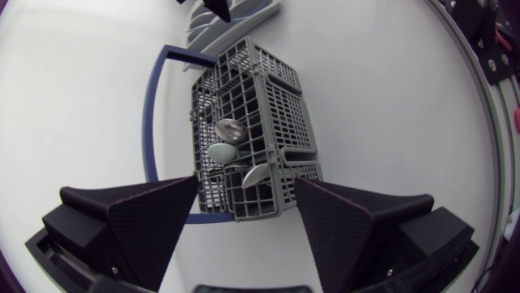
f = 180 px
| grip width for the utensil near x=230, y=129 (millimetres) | 34 |
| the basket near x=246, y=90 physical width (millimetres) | 180 |
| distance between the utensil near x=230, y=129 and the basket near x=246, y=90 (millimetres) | 49 |
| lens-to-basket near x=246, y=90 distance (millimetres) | 208 |
